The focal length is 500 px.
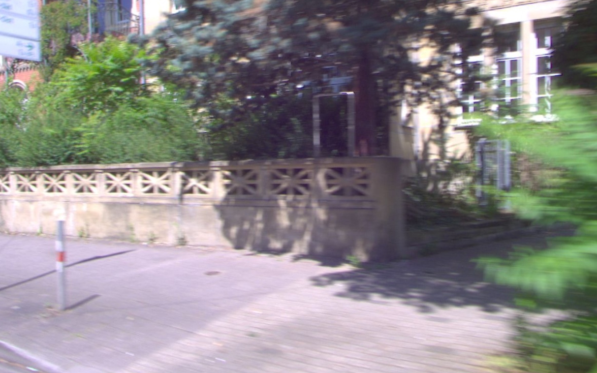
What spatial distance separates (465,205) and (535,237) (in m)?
1.27

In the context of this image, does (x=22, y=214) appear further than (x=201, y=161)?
Yes

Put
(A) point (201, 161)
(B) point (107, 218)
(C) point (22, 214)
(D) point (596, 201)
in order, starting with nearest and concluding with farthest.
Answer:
(D) point (596, 201)
(A) point (201, 161)
(B) point (107, 218)
(C) point (22, 214)

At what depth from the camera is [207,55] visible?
20.1 ft

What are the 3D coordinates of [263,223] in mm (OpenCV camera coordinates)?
(-536, 554, 7769)

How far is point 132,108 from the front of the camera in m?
10.9

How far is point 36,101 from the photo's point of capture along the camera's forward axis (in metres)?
16.0

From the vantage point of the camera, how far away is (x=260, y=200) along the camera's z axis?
7.76 m

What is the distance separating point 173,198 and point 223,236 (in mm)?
1210

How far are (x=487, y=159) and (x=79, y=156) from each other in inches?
344

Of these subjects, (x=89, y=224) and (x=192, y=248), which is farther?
(x=89, y=224)

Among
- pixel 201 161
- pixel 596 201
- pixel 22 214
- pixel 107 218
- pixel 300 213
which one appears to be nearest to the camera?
pixel 596 201

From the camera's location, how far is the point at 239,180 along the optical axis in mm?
7993

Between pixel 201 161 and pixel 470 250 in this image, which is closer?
pixel 470 250

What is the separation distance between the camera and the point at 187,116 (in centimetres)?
954

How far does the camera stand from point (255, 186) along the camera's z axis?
8.61 m

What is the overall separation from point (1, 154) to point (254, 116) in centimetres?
566

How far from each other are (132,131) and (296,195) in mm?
4631

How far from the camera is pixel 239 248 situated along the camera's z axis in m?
7.96

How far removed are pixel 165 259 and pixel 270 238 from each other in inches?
62.3

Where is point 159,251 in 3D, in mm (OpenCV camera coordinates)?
(-2244, 1004, 8111)

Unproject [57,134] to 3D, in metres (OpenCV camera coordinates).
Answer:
(-5.09, -1.04, 10.56)

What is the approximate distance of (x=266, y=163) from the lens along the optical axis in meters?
7.70
